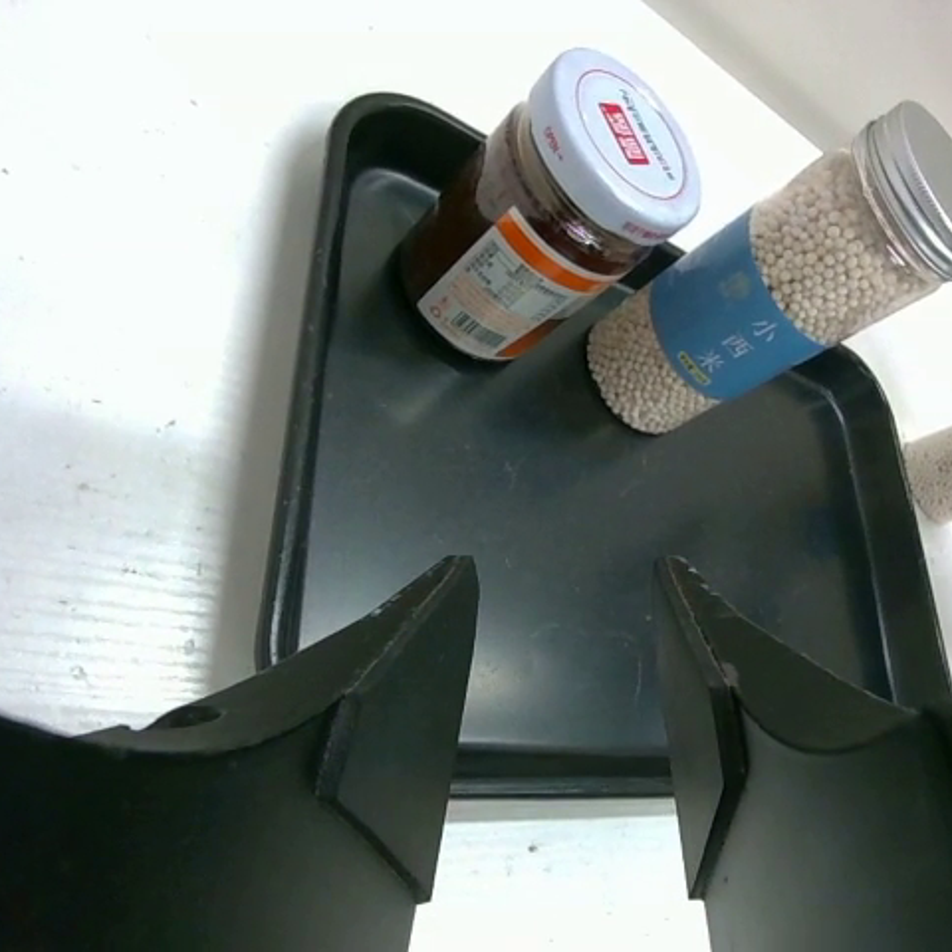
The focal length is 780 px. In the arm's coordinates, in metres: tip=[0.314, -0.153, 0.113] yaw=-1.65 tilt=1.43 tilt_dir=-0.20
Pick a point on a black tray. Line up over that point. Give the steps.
Black tray: pixel (427, 455)
Spot straight below the gripper: (338, 678)
Gap right in the picture ≈ 0.017 m
Gap up in the picture ≈ 0.078 m
Picture right, in the arm's axes = (cos(yaw), sin(yaw)) = (cos(-1.65), sin(-1.65)) = (-0.079, -0.997)
Picture up, in the arm's axes = (-sin(yaw), cos(yaw)) = (0.997, -0.079)
Move = gap right × picture right + gap up × picture up = 0.017 × (-0.079, -0.997) + 0.078 × (0.997, -0.079) = (0.076, -0.023) m
Target = tip + move = (0.314, -0.153) + (0.076, -0.023) = (0.390, -0.176) m
Distance to move = √(0.076² + (-0.023)²) = 0.079 m
Lined up before the move (within 0.02 m)? 0.079 ≥ 0.02, so no
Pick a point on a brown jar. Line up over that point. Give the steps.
Brown jar: pixel (586, 177)
Spot straight below the gripper: (338, 678)
Gap right in the picture ≈ 0.008 m
Gap up in the picture ≈ 0.120 m
Picture right, in the arm's axes = (cos(yaw), sin(yaw)) = (cos(-1.65), sin(-1.65)) = (-0.079, -0.997)
Picture up, in the arm's axes = (-sin(yaw), cos(yaw)) = (0.997, -0.079)
Move = gap right × picture right + gap up × picture up = 0.008 × (-0.079, -0.997) + 0.120 × (0.997, -0.079) = (0.119, -0.017) m
Target = tip + move = (0.314, -0.153) + (0.119, -0.017) = (0.433, -0.170) m
Distance to move = √(0.119² + (-0.017)²) = 0.120 m
Lined up before the move (within 0.02 m)? 0.120 ≥ 0.02, so no
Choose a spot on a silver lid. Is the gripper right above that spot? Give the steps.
Silver lid: pixel (921, 177)
Spot straight below the gripper: (338, 678)
Gap right in the picture ≈ 0.088 m
Gap up in the picture ≈ 0.131 m
Picture right, in the arm's axes = (cos(yaw), sin(yaw)) = (cos(-1.65), sin(-1.65)) = (-0.079, -0.997)
Picture up, in the arm's axes = (-sin(yaw), cos(yaw)) = (0.997, -0.079)
Move = gap right × picture right + gap up × picture up = 0.088 × (-0.079, -0.997) + 0.131 × (0.997, -0.079) = (0.124, -0.098) m
Target = tip + move = (0.314, -0.153) + (0.124, -0.098) = (0.438, -0.251) m
Distance to move = √(0.124² + (-0.098)²) = 0.158 m
Lined up (within 0.02 m)? 0.158 ≥ 0.02, so no
